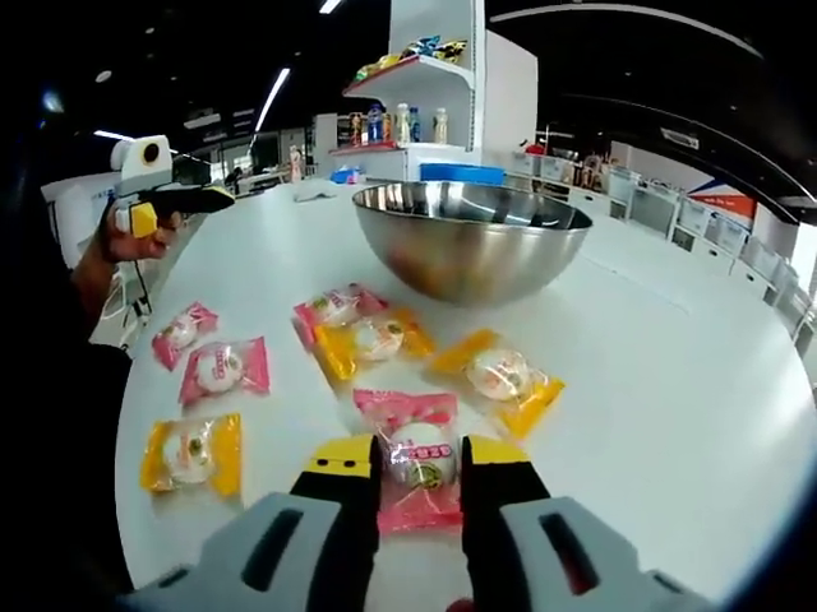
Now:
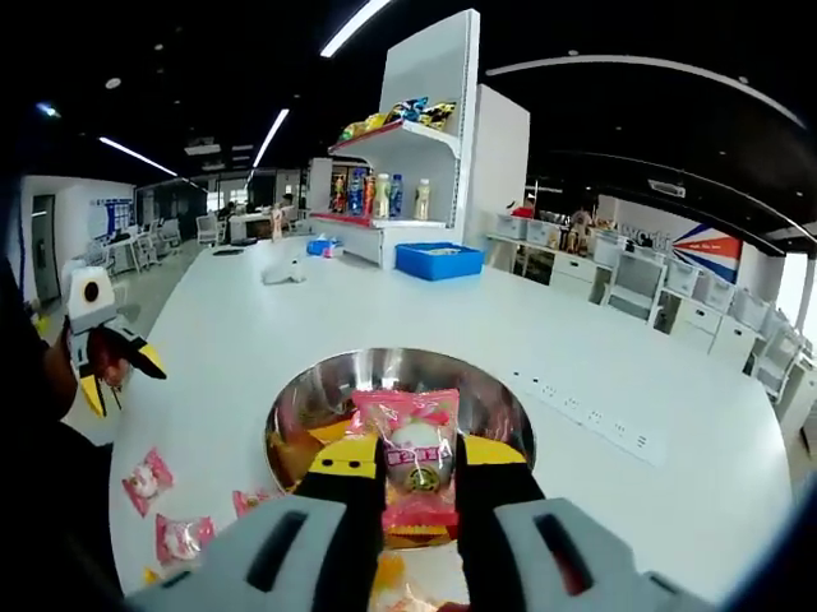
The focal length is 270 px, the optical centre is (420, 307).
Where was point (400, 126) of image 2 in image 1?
[416, 60]
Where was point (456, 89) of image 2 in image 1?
[466, 28]
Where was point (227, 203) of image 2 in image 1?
[233, 170]
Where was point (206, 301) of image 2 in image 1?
[239, 219]
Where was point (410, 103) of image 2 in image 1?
[423, 42]
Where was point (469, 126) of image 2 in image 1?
[480, 62]
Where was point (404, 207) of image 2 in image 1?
[422, 136]
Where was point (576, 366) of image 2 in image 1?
[602, 243]
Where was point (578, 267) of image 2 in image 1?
[593, 201]
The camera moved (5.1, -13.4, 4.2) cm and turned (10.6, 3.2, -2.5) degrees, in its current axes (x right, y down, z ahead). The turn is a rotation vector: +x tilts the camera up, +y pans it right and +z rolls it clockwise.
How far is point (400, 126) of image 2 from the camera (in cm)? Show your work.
Match in image 1: (416, 60)
Lens distortion: too large to triangulate
Depth: about 77.3 cm
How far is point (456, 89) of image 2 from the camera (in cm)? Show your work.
Match in image 1: (466, 28)
Lens distortion: too large to triangulate
Depth: about 87.5 cm
